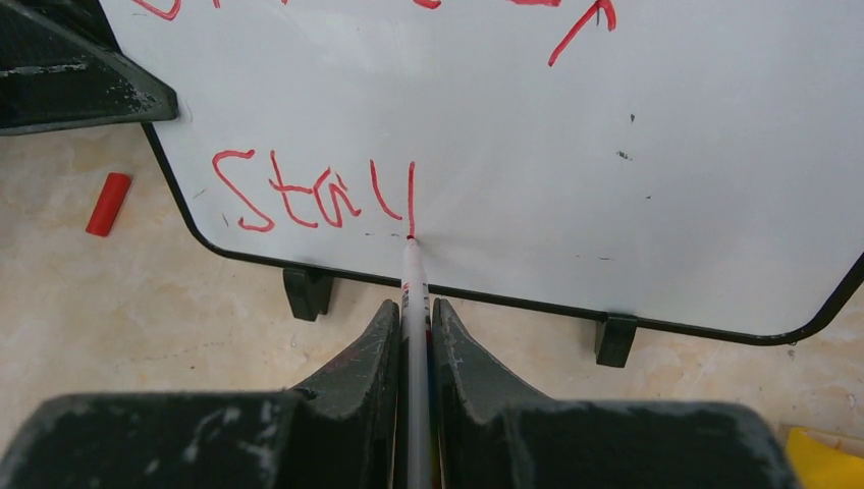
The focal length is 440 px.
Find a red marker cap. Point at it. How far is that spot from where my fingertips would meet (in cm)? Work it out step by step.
Where the fingertips would meet: pixel (420, 308), depth ≈ 14.9 cm
Red marker cap: pixel (108, 205), depth ≈ 27.8 cm
Ahead = object depth − fingertip depth = 27.8 − 14.9 = 12.9 cm
Right of the fingertips ≈ -20.3 cm
Down from the fingertips ≈ -4.8 cm
Total distance = √(ahead² + right² + down²) = √(12.9² + (-20.3)² + (-4.8)²) = 24.5 cm
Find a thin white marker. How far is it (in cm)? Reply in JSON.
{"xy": [412, 281], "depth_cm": 16.2}
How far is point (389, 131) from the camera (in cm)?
17.3
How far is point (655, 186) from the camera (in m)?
0.16
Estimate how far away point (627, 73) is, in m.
0.14
